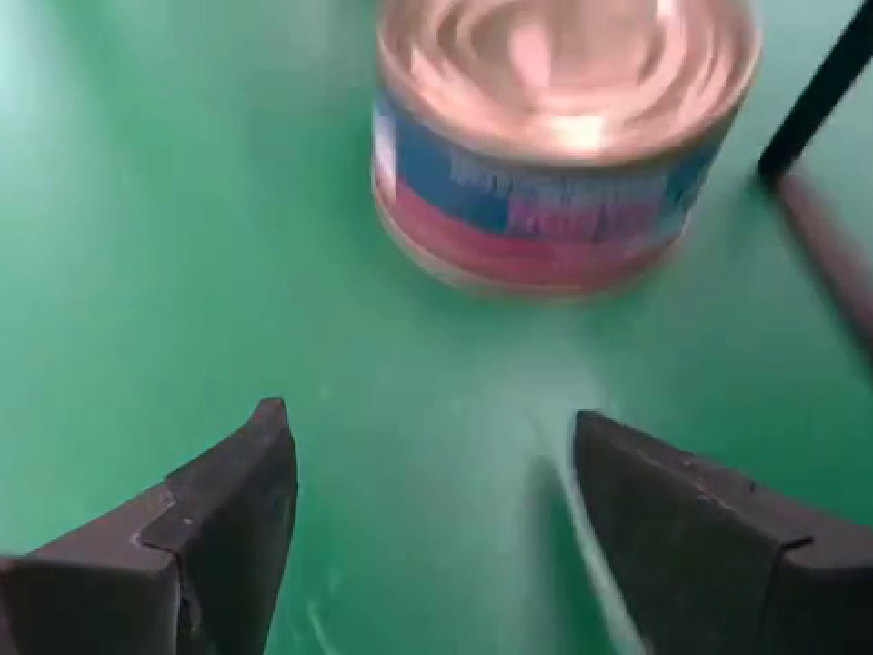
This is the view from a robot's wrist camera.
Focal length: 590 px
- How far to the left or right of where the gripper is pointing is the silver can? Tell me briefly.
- Close to 0.9 in to the right.
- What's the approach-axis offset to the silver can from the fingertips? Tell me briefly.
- About 1.0 in along the axis.
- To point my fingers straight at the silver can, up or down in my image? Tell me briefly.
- Looks like up.
